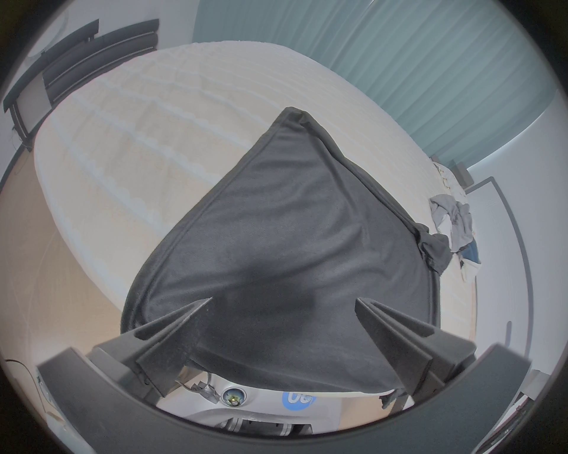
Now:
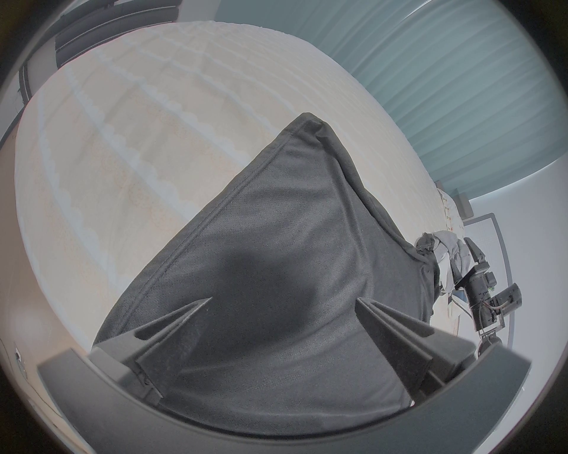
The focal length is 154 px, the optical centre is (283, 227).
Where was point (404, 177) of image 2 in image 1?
[392, 151]
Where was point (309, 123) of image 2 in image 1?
[292, 114]
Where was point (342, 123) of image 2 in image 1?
[323, 112]
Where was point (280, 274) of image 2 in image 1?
[284, 216]
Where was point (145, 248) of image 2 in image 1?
[183, 204]
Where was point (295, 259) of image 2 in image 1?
[295, 207]
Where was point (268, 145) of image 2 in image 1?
[263, 134]
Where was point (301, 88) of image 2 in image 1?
[283, 89]
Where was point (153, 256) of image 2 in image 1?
[189, 209]
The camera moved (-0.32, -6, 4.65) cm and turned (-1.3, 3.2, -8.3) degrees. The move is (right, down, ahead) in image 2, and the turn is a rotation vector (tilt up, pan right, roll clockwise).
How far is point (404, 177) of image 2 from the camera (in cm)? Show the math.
In image 1: (392, 151)
Lens distortion: too large to triangulate
Depth ~ 42.5 cm
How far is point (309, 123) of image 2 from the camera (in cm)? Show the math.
In image 1: (292, 114)
Lens distortion: too large to triangulate
Depth ~ 21.2 cm
